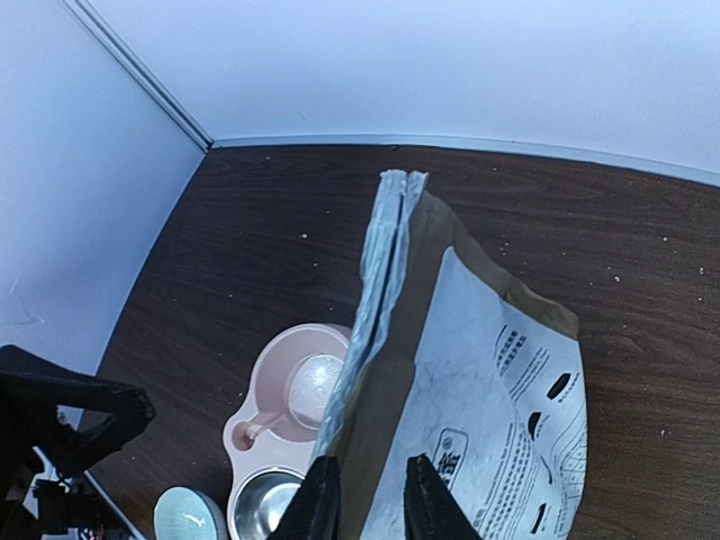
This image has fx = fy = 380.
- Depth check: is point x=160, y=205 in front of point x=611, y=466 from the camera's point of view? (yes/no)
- No
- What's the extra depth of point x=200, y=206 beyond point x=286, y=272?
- 155 millimetres
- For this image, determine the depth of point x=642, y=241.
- 362 millimetres
